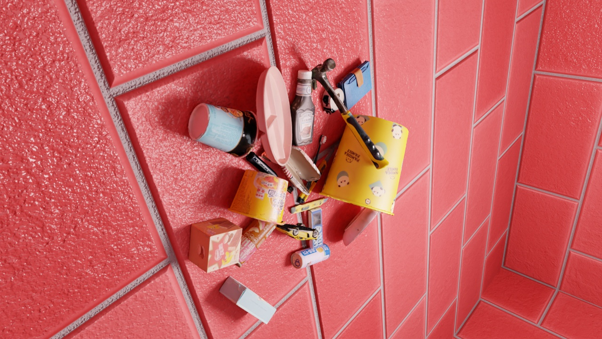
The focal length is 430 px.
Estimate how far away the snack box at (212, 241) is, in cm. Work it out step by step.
Edges: (214, 218), (214, 270)
Actual span ≈ 12.3 cm
Apparent span = 270 - 218 = 52 px
Depth = focal length * actual span / apparent span = 430 * 12.3 / 52 = 101.7 cm
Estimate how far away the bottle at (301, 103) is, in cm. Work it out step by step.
Edges: (302, 70), (302, 145)
Actual span ≈ 19.9 cm
Apparent span = 145 - 70 = 75 px
Depth = focal length * actual span / apparent span = 430 * 19.9 / 75 = 114.1 cm
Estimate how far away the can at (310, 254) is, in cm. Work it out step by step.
Edges: (291, 263), (330, 249)
Actual span ≈ 12.8 cm
Apparent span = sqrt((330 - 291)^2 + (263 - 249)^2) = 41 px
Depth = focal length * actual span / apparent span = 430 * 12.8 / 41 = 134.2 cm
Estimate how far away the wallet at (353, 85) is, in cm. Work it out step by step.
Edges: (368, 61), (348, 109)
Actual span ≈ 15.5 cm
Apparent span = sqrt((368 - 348)^2 + (109 - 61)^2) = 52 px
Depth = focal length * actual span / apparent span = 430 * 15.5 / 52 = 128.2 cm
